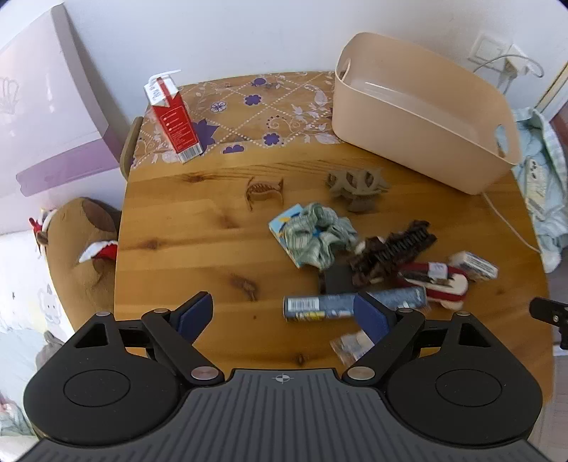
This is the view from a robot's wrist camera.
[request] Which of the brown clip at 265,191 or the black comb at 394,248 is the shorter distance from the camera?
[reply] the black comb
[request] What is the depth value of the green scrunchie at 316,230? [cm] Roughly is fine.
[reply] 29 centimeters
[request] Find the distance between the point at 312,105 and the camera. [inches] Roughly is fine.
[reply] 16 inches
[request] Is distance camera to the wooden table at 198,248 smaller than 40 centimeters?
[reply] yep
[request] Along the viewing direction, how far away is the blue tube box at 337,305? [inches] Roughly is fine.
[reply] 10 inches
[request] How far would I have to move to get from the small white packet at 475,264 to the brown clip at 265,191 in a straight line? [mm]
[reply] 290 millimeters
